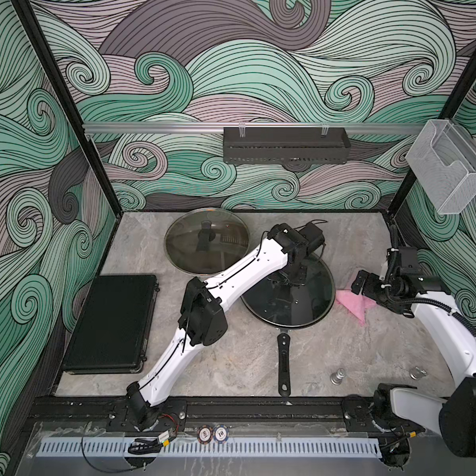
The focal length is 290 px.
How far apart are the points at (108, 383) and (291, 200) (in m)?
0.927
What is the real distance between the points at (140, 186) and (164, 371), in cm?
79.2
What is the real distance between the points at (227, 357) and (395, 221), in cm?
93.0
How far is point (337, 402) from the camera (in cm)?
77.8
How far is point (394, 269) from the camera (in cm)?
65.0
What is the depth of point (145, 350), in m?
0.844
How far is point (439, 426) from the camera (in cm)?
46.0
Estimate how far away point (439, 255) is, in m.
0.995
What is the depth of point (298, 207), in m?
1.265
